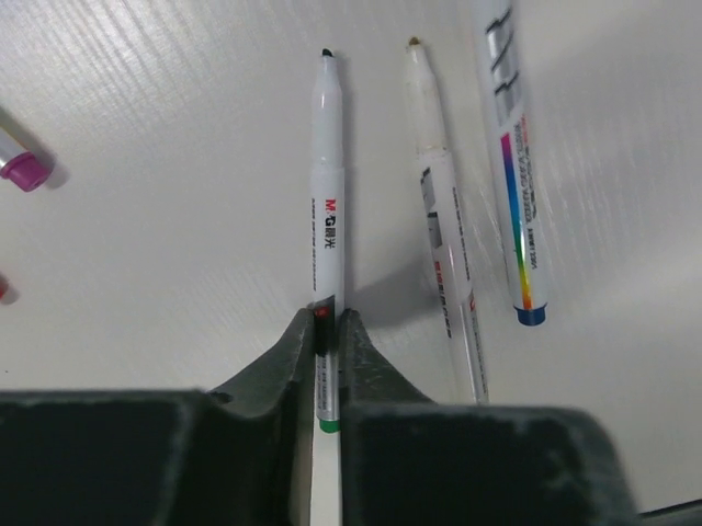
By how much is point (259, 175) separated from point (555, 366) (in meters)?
0.125

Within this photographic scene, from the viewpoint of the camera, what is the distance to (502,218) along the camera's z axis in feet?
0.428

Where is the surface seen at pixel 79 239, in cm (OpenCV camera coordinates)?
(-8.8, -0.9, 13.9)

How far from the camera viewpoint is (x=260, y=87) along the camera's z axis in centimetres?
11.8

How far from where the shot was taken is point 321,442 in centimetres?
17.5

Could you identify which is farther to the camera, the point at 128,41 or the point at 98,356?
the point at 98,356

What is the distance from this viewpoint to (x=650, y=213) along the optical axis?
0.132 m

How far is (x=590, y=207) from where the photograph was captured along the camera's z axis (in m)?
0.131

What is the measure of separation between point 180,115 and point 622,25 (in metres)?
0.121

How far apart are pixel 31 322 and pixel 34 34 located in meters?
0.096

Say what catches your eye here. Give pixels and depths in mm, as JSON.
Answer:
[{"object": "white pen", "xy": [328, 186], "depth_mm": 128}]

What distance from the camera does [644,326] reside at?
0.490 ft

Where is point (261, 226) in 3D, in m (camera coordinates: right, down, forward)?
(-0.028, -0.013, 0.136)

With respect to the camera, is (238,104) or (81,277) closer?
(238,104)

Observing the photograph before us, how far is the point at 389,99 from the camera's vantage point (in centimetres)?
11.9

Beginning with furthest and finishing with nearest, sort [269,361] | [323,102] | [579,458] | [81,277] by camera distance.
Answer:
[81,277]
[323,102]
[269,361]
[579,458]

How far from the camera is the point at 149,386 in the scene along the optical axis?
164mm
